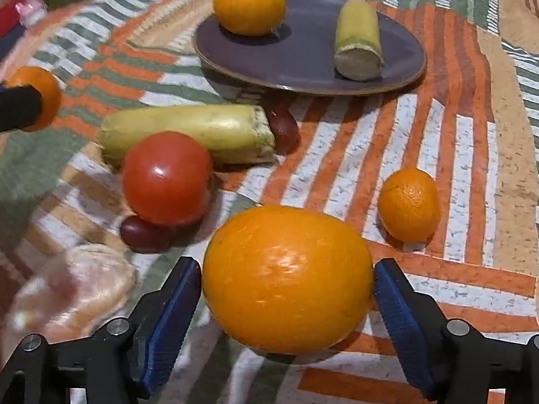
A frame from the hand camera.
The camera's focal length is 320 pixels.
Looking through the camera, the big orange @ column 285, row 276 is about 93 millimetres away.
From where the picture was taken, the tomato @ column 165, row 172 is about 136 millimetres away.
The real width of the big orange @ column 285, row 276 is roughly 59 millimetres.
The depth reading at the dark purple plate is 237 millimetres.
